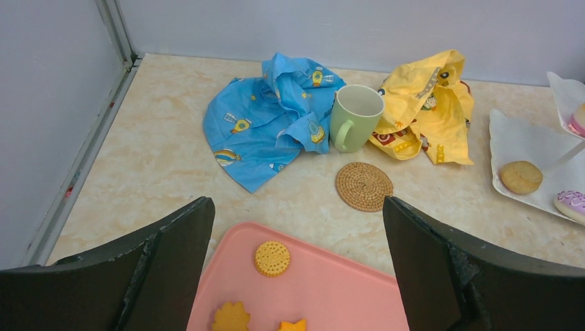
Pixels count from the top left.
### Tell me if pixel (279, 114) is farther away than pixel (172, 187).
Yes.

### Which is nearer to the camera, would you say: pixel (559, 258) or pixel (357, 292)?
Pixel (357, 292).

### In this picture, how far from the camera is pixel (366, 225) in m?
0.462 metres.

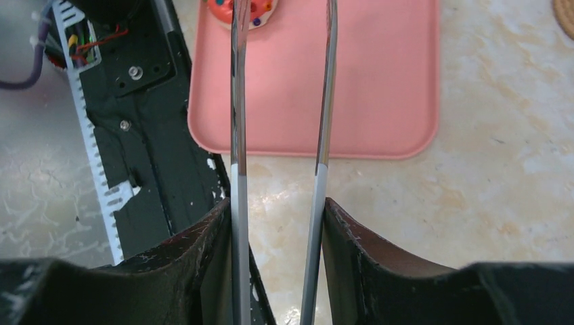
### Tell me if pixel (437, 199) is farther away than pixel (182, 99).
No.

### Which is nearer to the camera, would you say: pixel (120, 84) or pixel (505, 203)?
Pixel (505, 203).

### In this picture, how far from the camera is pixel (492, 68) in m?
0.245 metres.

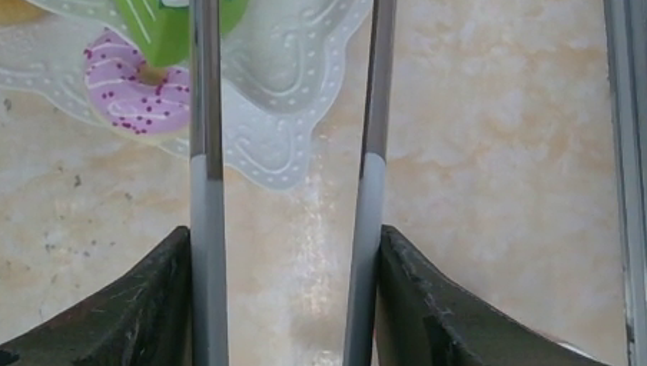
### Tell me if pixel (321, 149) is farther away than pixel (457, 362).
Yes.

### Which is nearer to the camera, would you say: pixel (488, 328) or pixel (554, 183)?
Pixel (488, 328).

### In this picture, how far from the camera is pixel (228, 175) in m?
0.363 metres.

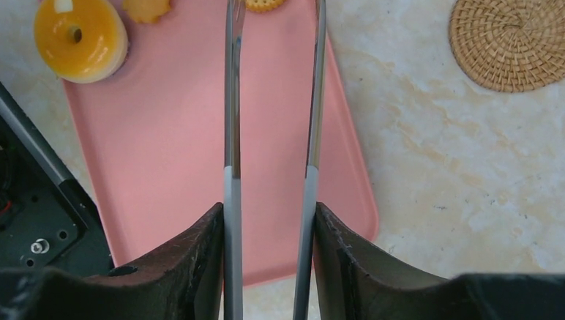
### In this picture, how far from the camera is pixel (370, 222) in m?
0.253 metres.

